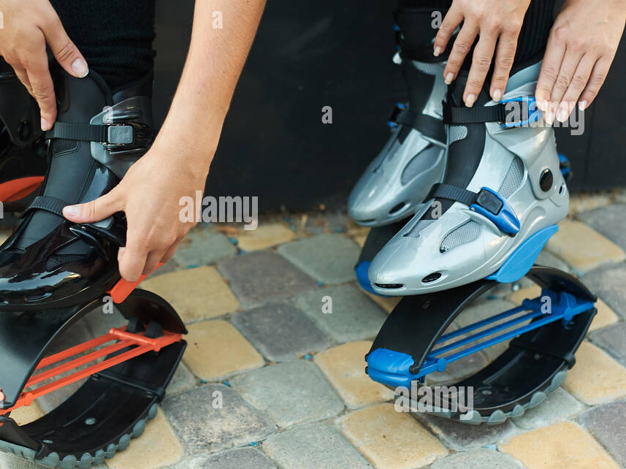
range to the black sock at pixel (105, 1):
1.2 m
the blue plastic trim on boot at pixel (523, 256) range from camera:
1.3 m
